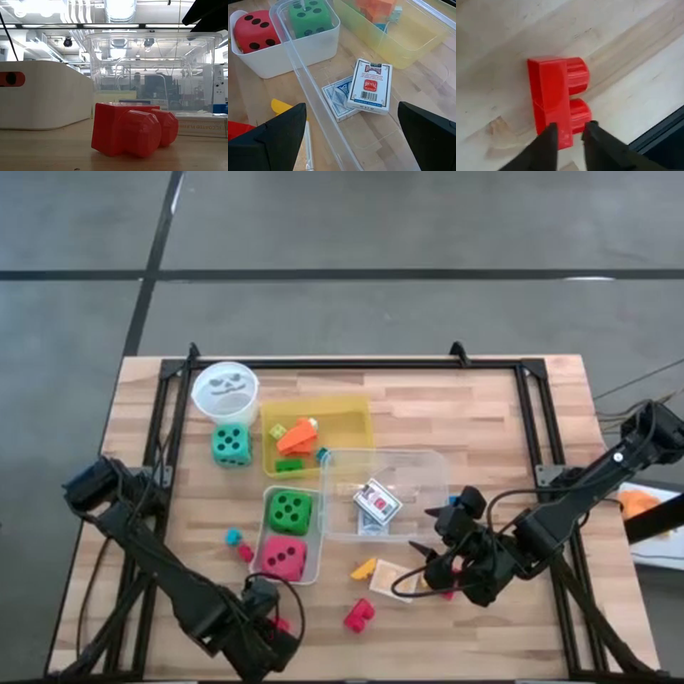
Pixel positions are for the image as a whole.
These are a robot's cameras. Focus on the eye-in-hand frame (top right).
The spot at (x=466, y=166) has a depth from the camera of 15.4 centimeters.
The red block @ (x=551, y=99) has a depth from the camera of 12.7 centimeters.
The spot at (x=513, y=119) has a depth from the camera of 15.7 centimeters.
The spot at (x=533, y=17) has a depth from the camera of 14.4 centimeters.
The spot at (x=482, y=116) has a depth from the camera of 14.9 centimeters.
